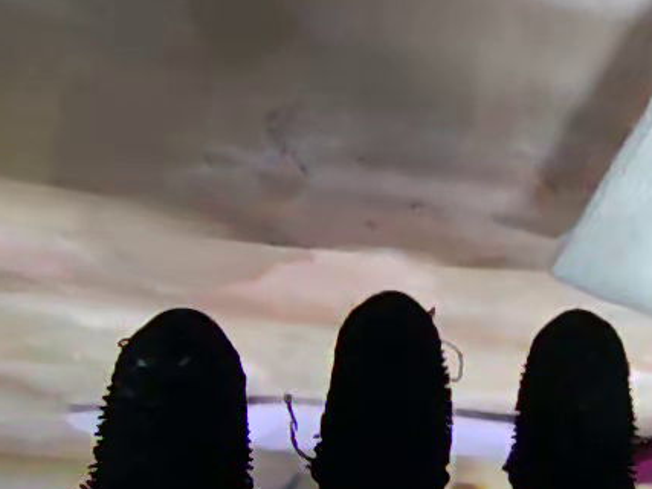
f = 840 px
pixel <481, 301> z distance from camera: 161mm.
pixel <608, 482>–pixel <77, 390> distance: 239mm.
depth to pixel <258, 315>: 190mm.
